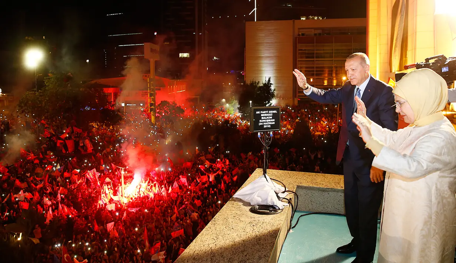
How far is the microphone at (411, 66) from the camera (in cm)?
370.1
